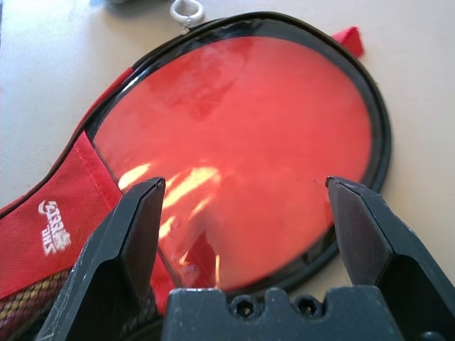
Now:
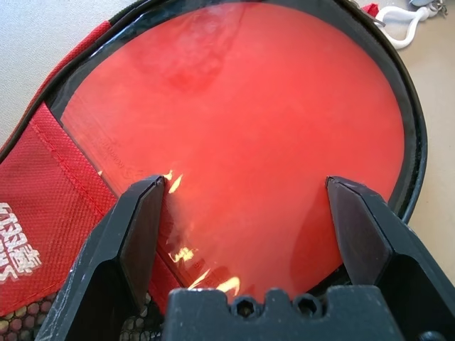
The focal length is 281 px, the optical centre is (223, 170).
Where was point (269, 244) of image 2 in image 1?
[236, 239]
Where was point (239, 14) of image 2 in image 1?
[230, 54]
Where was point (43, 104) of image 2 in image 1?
[83, 131]
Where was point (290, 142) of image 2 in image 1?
[262, 156]
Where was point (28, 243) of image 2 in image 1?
[63, 228]
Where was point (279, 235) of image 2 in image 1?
[245, 232]
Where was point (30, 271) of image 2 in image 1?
[64, 247]
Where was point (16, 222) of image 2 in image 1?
[58, 214]
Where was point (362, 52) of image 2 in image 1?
[333, 77]
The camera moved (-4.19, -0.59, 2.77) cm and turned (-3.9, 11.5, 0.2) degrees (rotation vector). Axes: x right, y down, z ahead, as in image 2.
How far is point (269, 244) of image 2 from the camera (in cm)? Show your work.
Match in image 1: (236, 239)
Lens distortion: small
Corrected for the turn = (236, 239) rotated by (3.9, -11.5, -0.2) degrees = (180, 220)
Disparity in x = 180 - 269 = -89 px
Pixels from centre = 180 - 223 = -43 px
Depth = (focal length × move right - pixels from centre × move ahead) / disparity = (281 × (-4.19) - (-43) × 2.77) / (-89) = (-1177.39 - (-119.11)) / (-89) = -1058.28 / (-89) = 11.9 cm
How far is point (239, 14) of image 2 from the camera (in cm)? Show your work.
Match in image 1: (230, 54)
Lens distortion: small
Corrected for the turn = (230, 54) rotated by (3.9, -11.5, -0.2) degrees = (172, 29)
Disparity in x = 172 - 239 = -67 px
Pixels from centre = 172 - 223 = -51 px
Depth = (focal length × move right - pixels from centre × move ahead) / disparity = (281 × (-4.19) - (-51) × 2.77) / (-67) = (-1177.39 - (-141.27)) / (-67) = -1036.12 / (-67) = 15.5 cm
